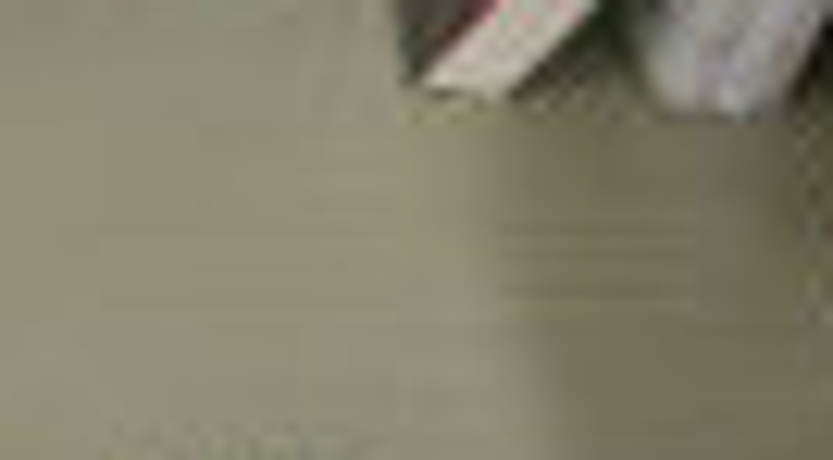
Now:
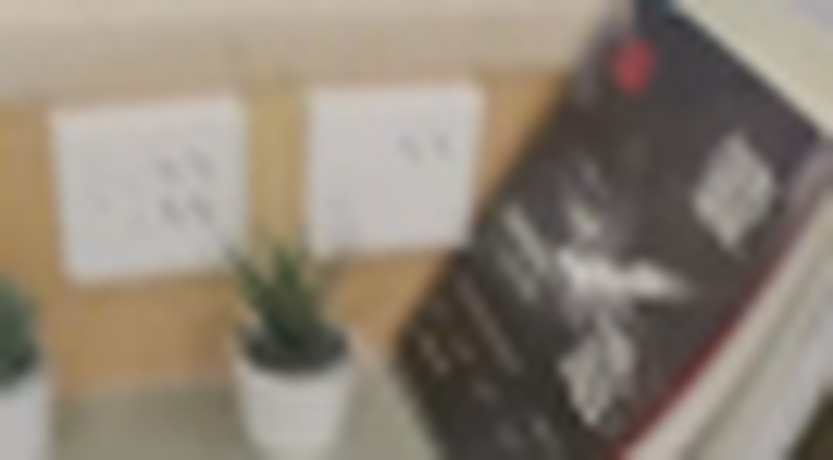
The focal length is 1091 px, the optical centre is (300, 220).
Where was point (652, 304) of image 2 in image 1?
out of view
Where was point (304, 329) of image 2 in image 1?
out of view
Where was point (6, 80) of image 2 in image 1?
out of view
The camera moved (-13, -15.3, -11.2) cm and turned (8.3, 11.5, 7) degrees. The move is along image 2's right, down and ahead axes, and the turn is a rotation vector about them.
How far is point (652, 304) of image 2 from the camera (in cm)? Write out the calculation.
Match in image 1: out of view, so can't triangulate
Estimated depth ≈ 45.0 cm
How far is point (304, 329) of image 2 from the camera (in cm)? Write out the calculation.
Match in image 1: out of view, so can't triangulate
Estimated depth ≈ 52.6 cm
